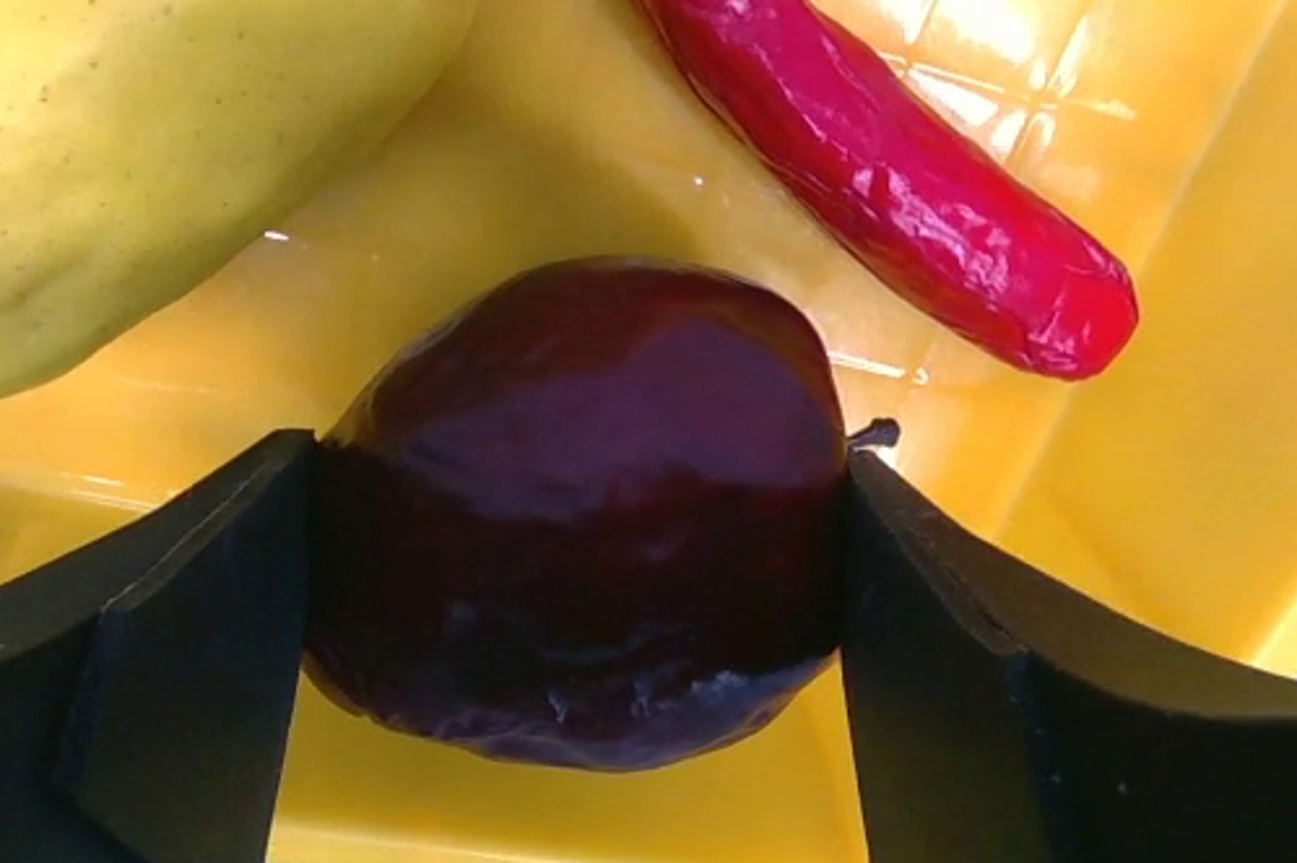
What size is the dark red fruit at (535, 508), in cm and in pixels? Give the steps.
Physical span ≈ 6.4 cm
Edges: (322, 494), (838, 529)
Apparent span = sqrt((838 - 322)^2 + (529 - 494)^2) = 517 px
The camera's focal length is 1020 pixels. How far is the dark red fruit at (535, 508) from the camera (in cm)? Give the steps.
Distance = focal length * physical span / apparent span = 1020 * 6.4 / 517 = 12.6 cm
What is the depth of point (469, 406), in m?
0.12
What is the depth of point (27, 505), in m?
0.18
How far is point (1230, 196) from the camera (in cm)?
16.9
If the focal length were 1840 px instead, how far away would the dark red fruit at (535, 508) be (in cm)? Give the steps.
Distance = focal length * physical span / apparent span = 1840 * 6.4 / 517 = 22.8 cm
